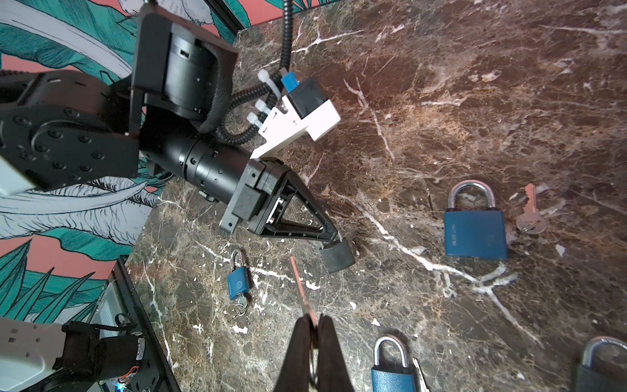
camera to the spot at pixel <449, 324> distance pls
(in centimeters)
=> 19.7
Check whether the spot at pixel <432, 64> lies at a greater depth than the spot at pixel <387, 256>. True or false?
=> True.
I need to know: is the spot at pixel <57, 112> nearer the camera than the spot at pixel <505, 149> is? True or false?
=> True.
Using depth, how far is the spot at pixel <387, 256> from the spot at pixel <449, 324>, in centimeters?
=> 7.7
Please tell me the depth of the spot at pixel <322, 290> as seen from the camera. (in centimeters)
=> 27.1
Q: distance between the spot at pixel <505, 149> and the spot at pixel <322, 290>, in centimeters?
=> 23.8
